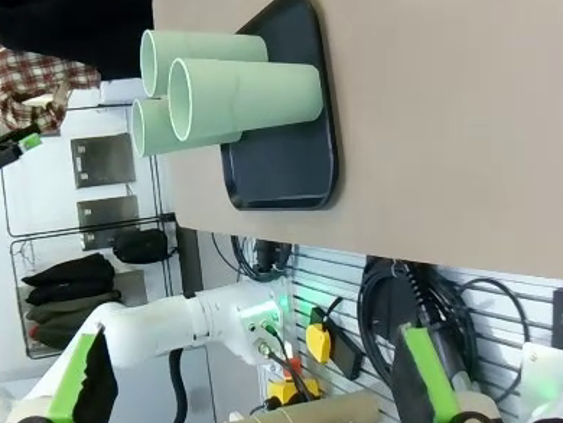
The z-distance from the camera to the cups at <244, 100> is 524 mm.
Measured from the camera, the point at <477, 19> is 365 mm away.
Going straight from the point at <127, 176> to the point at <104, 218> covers 419 mm.
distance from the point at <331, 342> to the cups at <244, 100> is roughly 524 mm
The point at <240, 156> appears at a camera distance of 818 mm.
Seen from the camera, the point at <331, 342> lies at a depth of 899 mm.
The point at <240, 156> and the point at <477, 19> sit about 505 mm from each other.
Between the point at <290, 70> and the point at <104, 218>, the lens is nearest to the point at <290, 70>.
